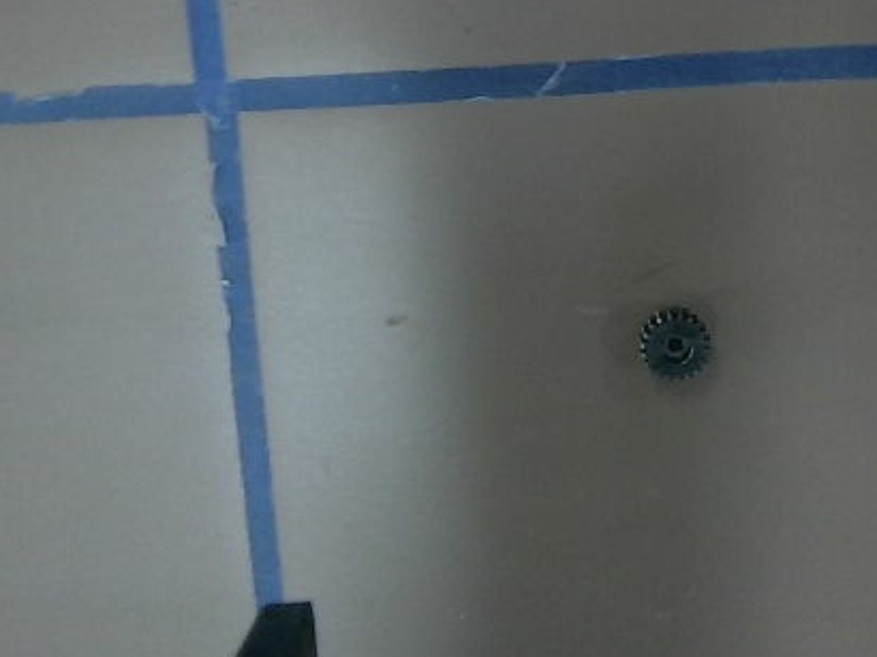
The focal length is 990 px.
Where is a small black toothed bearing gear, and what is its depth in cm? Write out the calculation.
Position in the image: (672, 343)
Opposite edges: (640, 342), (711, 342)
Apparent span = 711 - 640 = 71 px
Actual span ≈ 2.2 cm
Depth = focal length * actual span / apparent span = 990 * 2.2 / 71 = 30.7 cm
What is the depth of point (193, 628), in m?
0.34
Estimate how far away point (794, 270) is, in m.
0.31
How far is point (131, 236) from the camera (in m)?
0.31
